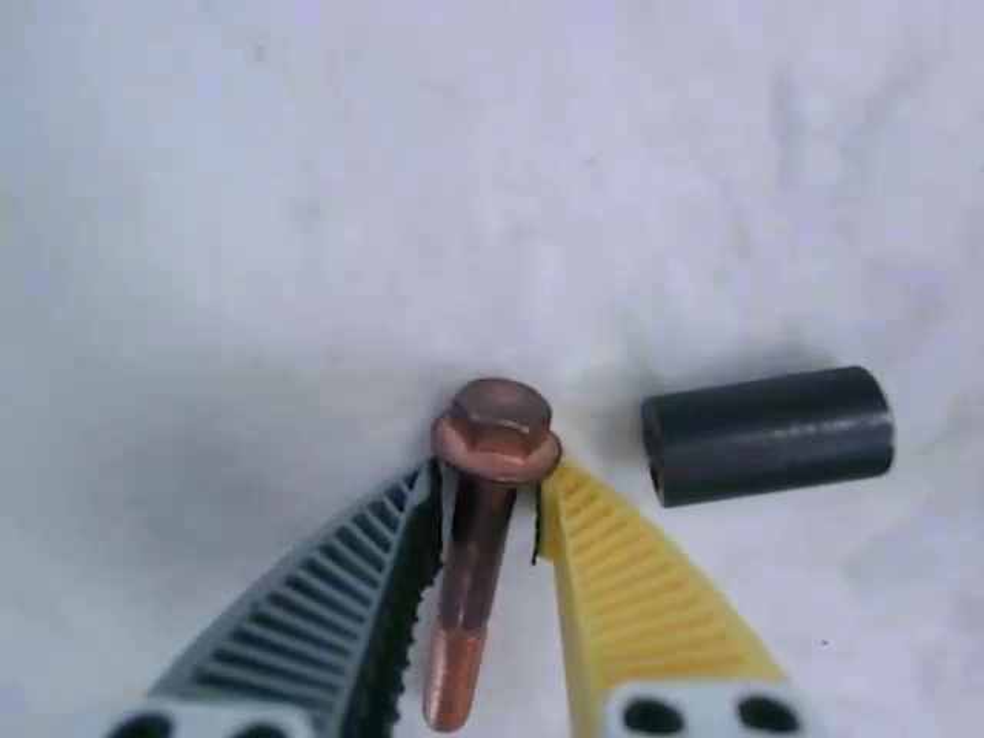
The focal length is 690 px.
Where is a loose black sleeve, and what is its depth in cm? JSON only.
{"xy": [767, 435], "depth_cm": 10.5}
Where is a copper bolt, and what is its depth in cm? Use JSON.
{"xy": [474, 538], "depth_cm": 11.6}
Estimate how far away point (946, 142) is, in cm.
10.4
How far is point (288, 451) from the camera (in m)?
0.121
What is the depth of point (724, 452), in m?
0.106
